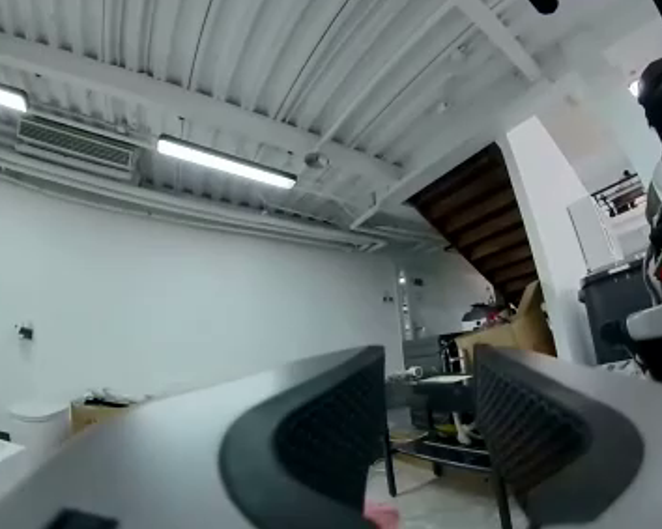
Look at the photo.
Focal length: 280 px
I want the one farther from the camera, point column 259, row 270 or point column 345, row 131. Point column 259, row 270
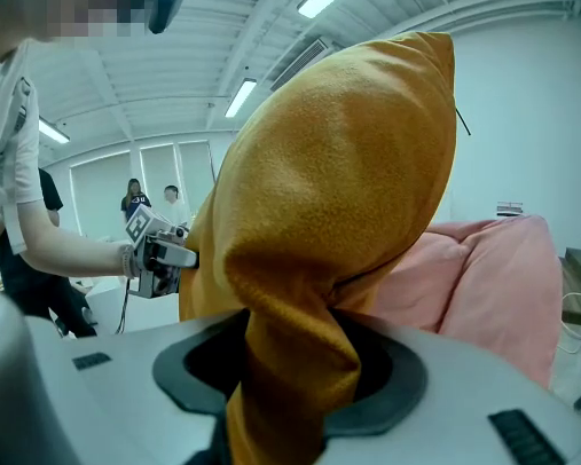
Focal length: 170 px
I want the one farther from the camera, point column 191, row 258 or point column 217, row 156. Point column 217, row 156
